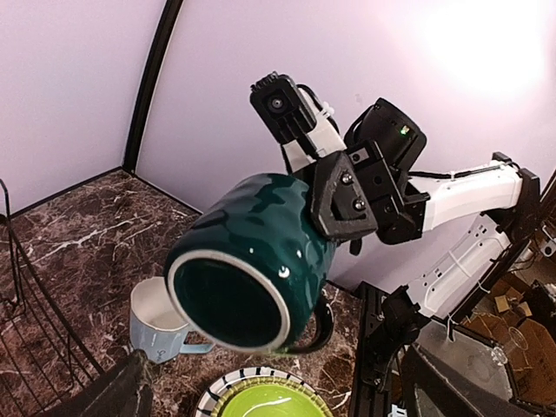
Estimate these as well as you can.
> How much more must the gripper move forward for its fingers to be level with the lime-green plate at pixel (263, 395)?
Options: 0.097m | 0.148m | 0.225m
0.148m
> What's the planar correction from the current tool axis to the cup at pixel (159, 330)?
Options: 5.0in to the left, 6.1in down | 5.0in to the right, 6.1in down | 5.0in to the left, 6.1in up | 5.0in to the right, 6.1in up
5.0in to the left, 6.1in down
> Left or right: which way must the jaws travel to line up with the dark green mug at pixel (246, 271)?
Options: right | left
left
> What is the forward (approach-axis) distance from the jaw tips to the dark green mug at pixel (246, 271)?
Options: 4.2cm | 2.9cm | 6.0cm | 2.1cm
4.2cm
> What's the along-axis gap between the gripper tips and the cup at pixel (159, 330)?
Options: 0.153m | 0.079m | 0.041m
0.153m
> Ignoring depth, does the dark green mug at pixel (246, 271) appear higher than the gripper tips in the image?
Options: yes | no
yes
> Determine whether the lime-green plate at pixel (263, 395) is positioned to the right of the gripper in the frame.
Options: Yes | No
No
